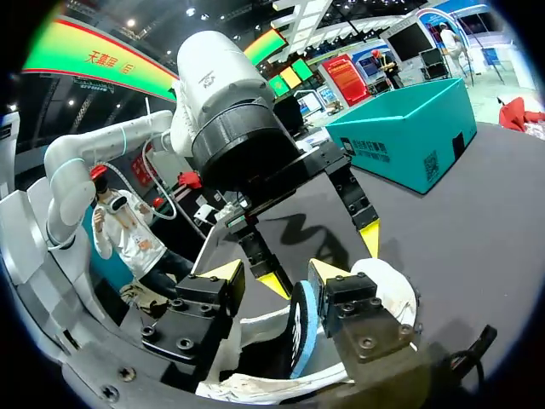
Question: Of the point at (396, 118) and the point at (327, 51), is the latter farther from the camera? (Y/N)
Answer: Y

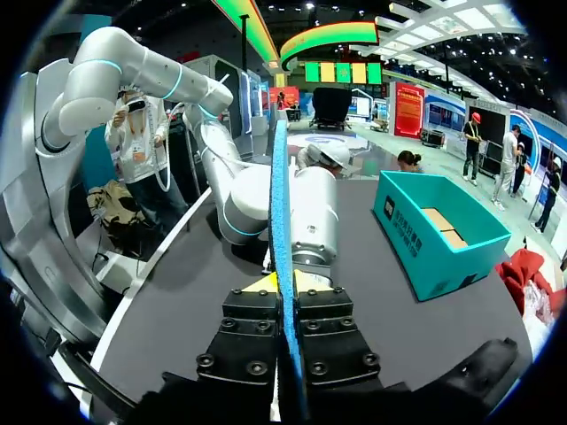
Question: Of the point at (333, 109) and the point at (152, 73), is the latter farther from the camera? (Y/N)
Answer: N

